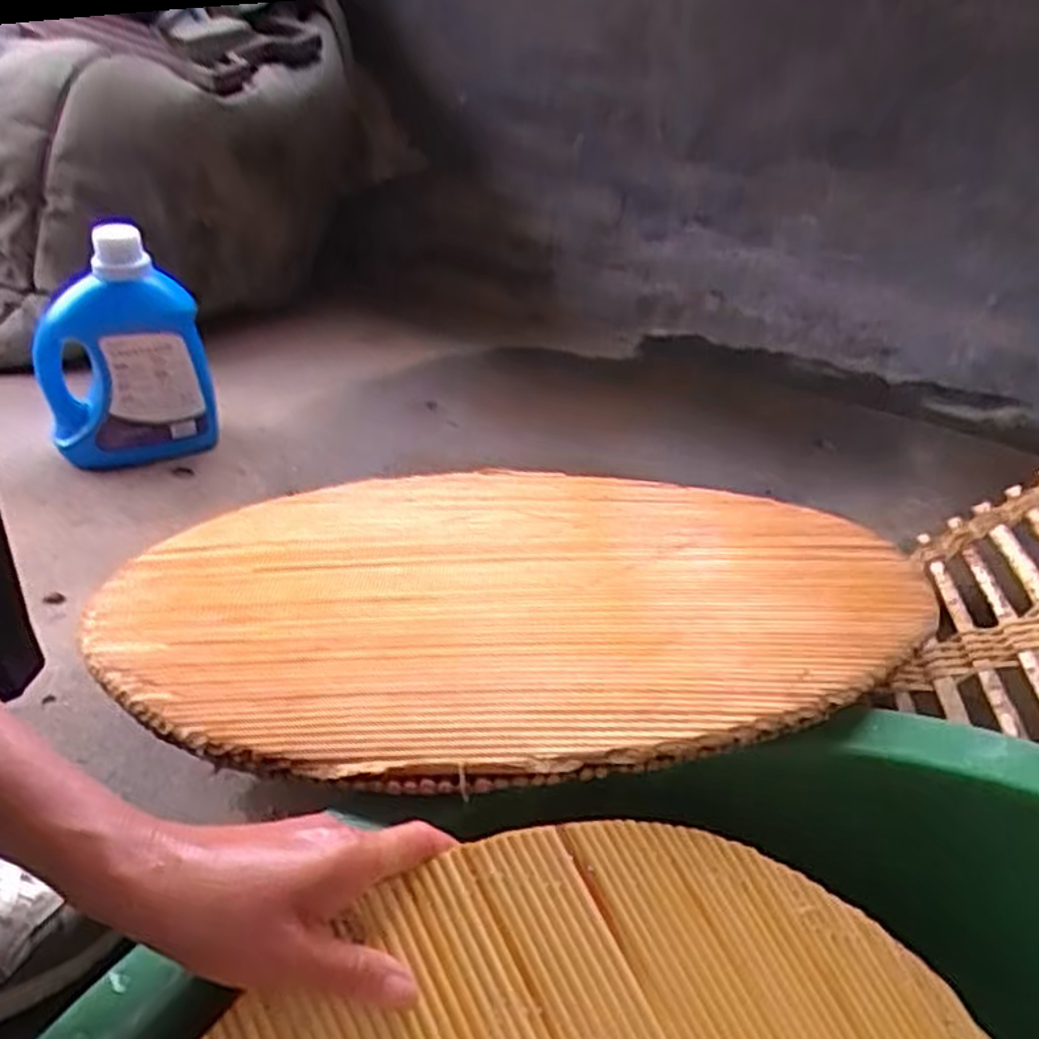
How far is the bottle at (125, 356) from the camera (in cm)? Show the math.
Edge pixels: (117, 221), (117, 469)
Real size ≈ 28.7 cm
Size in pixels = 469 - 221 = 248 px
Focal length ≈ 860 px
Depth = focal length · real size / size in pixels = 860 · 28.7 / 248 = 99.5 cm
